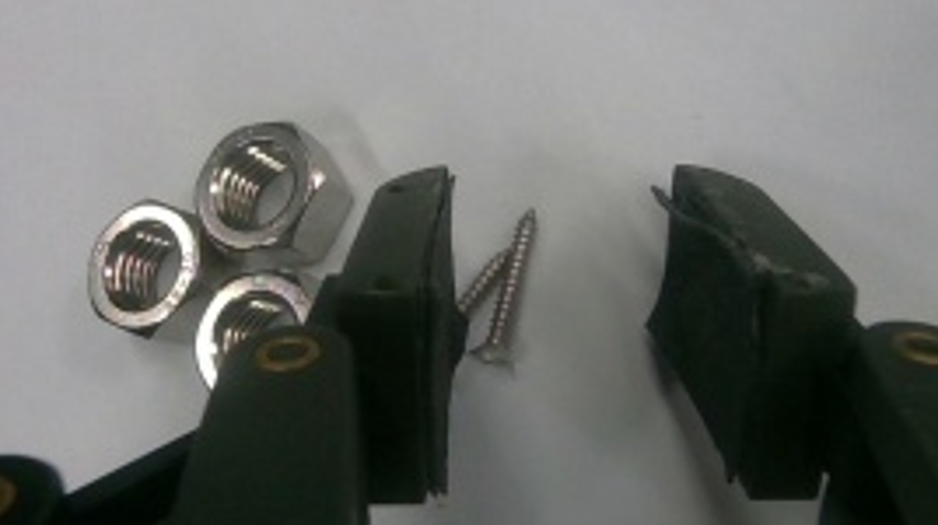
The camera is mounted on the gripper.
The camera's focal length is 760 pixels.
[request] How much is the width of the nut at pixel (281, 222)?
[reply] Close to 2.3 cm.
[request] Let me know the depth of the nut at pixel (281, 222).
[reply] Roughly 11.2 cm.
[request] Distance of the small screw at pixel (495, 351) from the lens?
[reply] 11.0 cm from the camera.
